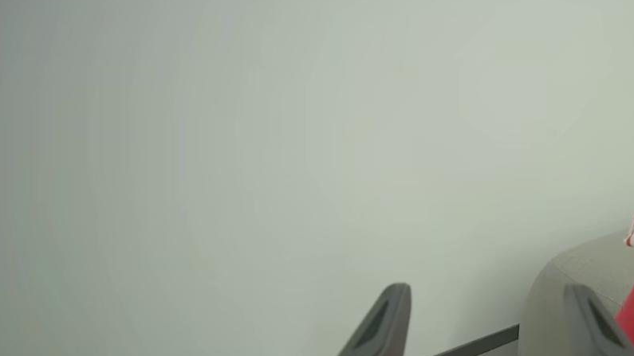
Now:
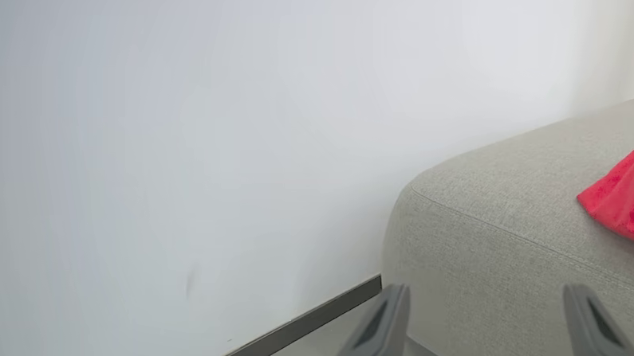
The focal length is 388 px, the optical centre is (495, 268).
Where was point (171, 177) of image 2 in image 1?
[398, 241]
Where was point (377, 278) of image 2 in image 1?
[516, 327]
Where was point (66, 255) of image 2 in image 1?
[333, 284]
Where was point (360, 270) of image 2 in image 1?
[502, 319]
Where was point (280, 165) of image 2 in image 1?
[464, 236]
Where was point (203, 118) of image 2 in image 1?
[424, 204]
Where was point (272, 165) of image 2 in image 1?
[459, 236]
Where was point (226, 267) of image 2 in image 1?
[416, 304]
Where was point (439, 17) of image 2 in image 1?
[593, 128]
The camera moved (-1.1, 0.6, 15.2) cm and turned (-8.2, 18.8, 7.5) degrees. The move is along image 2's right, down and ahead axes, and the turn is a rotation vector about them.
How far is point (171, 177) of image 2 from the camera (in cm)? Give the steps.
Same point in image 1: (398, 241)
Lens distortion: too large to triangulate
Depth by eye ~ 47.1 cm
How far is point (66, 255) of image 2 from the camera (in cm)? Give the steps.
Same point in image 1: (333, 284)
Lens distortion: too large to triangulate
Depth by eye ~ 41.4 cm
